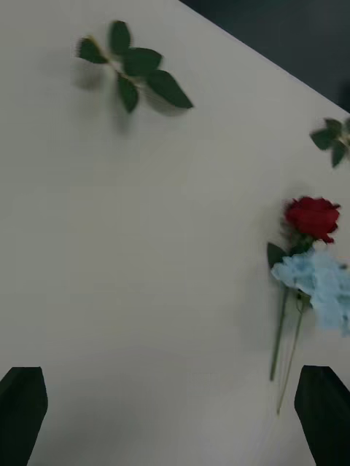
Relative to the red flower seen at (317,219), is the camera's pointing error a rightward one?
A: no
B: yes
A
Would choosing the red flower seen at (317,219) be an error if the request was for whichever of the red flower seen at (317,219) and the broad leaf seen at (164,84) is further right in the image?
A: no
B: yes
A
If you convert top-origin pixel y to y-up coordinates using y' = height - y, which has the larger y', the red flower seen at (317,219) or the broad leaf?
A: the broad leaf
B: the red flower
A
